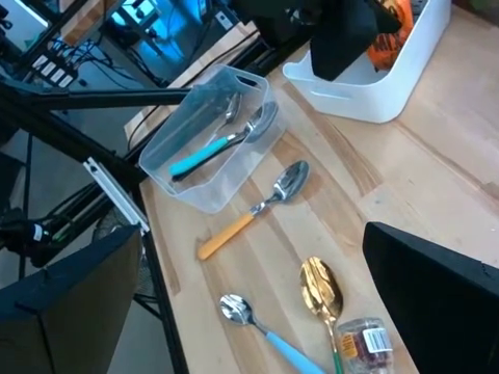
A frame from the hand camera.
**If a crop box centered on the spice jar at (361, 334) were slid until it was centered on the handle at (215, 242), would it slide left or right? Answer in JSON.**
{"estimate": "left"}

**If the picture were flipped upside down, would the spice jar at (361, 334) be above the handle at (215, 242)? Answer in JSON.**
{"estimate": "yes"}

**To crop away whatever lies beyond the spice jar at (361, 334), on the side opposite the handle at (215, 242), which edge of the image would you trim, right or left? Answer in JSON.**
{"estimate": "right"}

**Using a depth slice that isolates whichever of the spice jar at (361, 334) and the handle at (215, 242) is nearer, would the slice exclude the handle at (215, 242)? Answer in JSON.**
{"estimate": "yes"}

